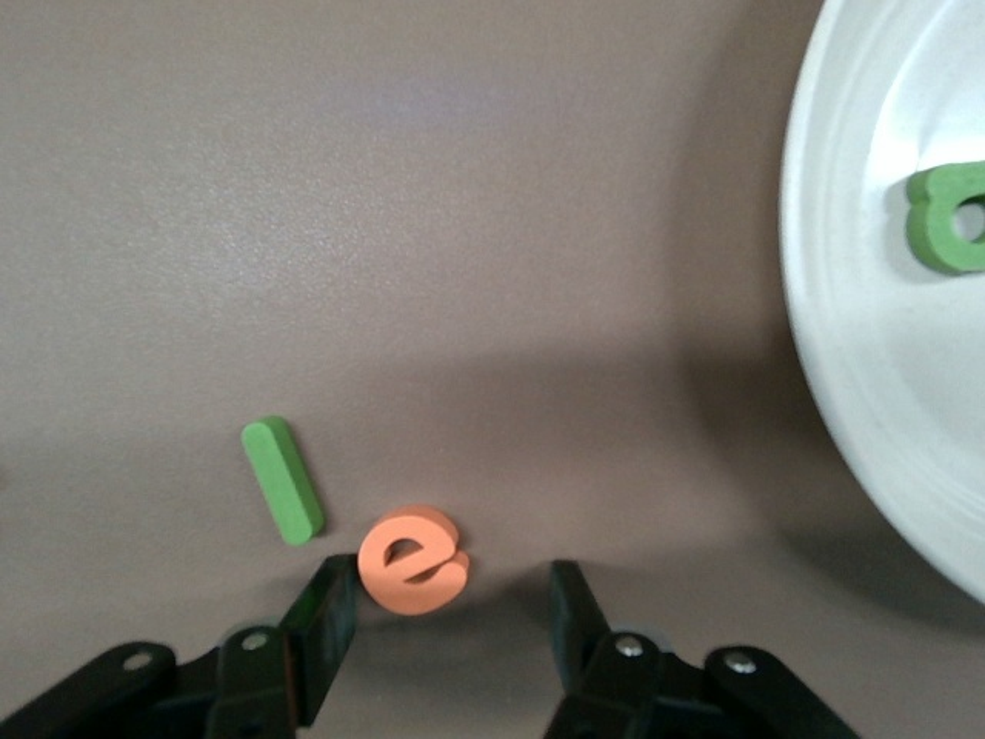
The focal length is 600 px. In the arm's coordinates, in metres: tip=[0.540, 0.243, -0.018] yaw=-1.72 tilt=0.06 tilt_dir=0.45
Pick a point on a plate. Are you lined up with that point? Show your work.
Plate: at (890, 85)
Where the gripper would land: (457, 588)
Error right in the image: about 0.101 m
Error up in the image: about 0.124 m
Image right, in the arm's axes = (cos(yaw), sin(yaw)) = (cos(-1.72), sin(-1.72)) = (-0.149, -0.989)
Image up, in the arm's axes = (-sin(yaw), cos(yaw)) = (0.989, -0.149)
Move = error right * image right + error up * image up = 0.101 * (-0.149, -0.989) + 0.124 * (0.989, -0.149) = (0.108, -0.118) m
Target = tip + move = (0.540, 0.243) + (0.108, -0.118) = (0.648, 0.125) m
Distance to move = sqrt(0.108^2 + (-0.118)^2) = 0.160 m
Lined up (within 0.02 m)? 0.160 >= 0.02, so no
